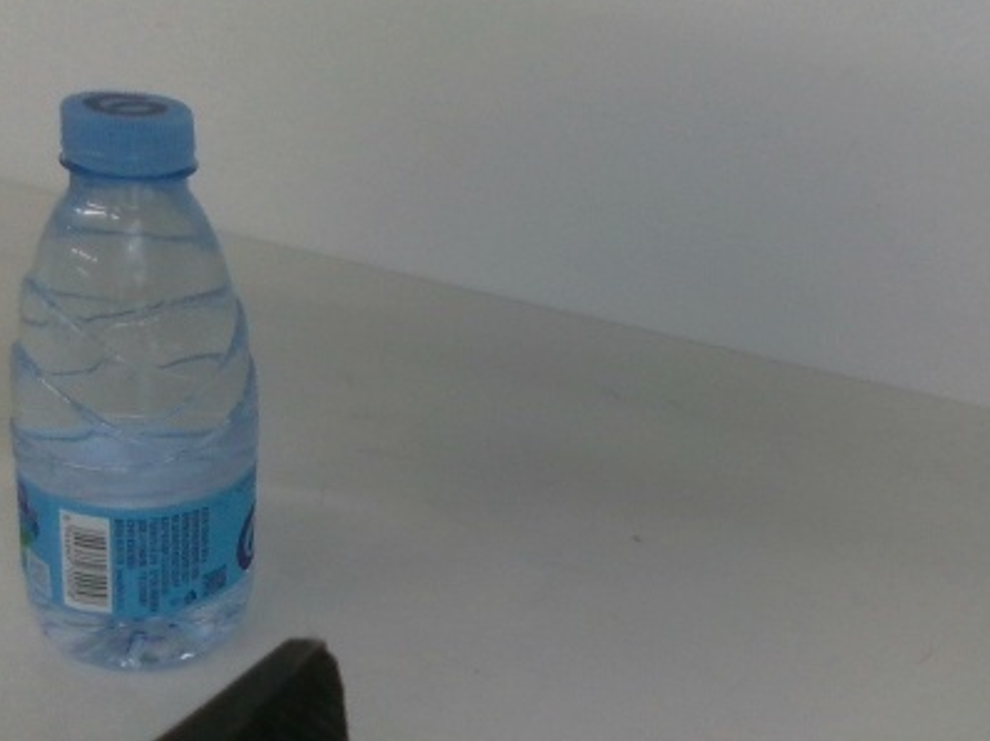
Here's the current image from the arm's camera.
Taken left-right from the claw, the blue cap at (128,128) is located 13.1 centimetres left.
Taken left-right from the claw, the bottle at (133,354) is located 13.8 centimetres left.
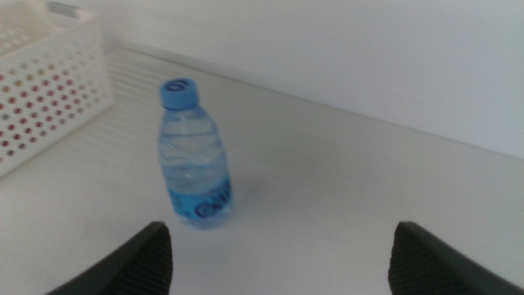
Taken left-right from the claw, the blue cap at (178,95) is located 7.7 centimetres left.
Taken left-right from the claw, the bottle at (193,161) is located 7.0 centimetres left.
